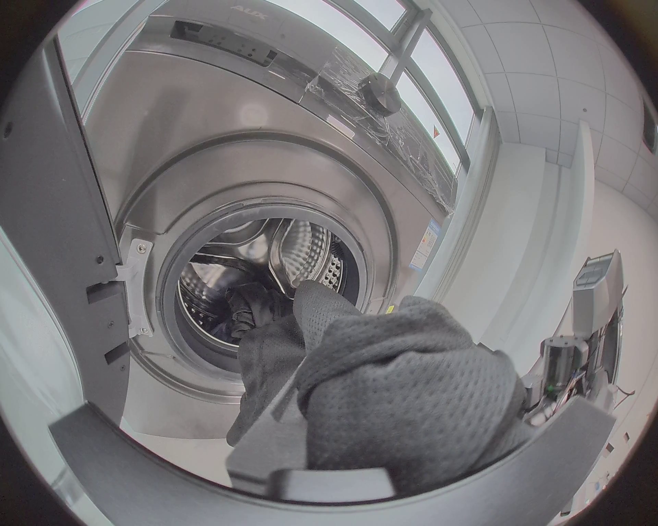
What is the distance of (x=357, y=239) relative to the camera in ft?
0.824

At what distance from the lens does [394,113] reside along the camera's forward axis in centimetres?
18.4

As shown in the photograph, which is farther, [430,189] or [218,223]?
[430,189]

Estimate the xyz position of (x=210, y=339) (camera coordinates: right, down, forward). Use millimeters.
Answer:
(-210, 139, 267)

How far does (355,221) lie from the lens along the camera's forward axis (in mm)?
241

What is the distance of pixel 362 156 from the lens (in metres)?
0.195

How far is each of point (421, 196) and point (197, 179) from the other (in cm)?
31.6

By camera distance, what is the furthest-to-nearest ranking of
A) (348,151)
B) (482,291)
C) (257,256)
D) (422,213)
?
1. (482,291)
2. (257,256)
3. (422,213)
4. (348,151)

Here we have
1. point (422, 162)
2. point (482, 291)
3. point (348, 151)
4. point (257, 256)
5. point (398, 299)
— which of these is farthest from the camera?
point (482, 291)

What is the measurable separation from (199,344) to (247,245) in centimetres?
27.8

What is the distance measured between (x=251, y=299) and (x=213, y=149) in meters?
0.316

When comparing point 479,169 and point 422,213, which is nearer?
point 422,213

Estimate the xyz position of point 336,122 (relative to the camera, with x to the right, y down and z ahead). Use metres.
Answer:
(0.008, -0.151, 0.162)

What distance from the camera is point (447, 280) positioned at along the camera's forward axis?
1.835m

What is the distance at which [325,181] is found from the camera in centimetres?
19.8

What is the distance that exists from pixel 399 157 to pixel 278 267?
0.422 metres

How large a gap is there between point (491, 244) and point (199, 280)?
2774mm

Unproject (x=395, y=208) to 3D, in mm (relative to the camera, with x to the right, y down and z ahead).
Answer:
(103, -83, 258)

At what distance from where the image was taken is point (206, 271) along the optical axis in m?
0.427

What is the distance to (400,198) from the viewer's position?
0.253 m

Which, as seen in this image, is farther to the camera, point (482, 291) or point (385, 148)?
point (482, 291)

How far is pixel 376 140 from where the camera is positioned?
191 millimetres

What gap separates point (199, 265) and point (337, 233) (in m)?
0.408
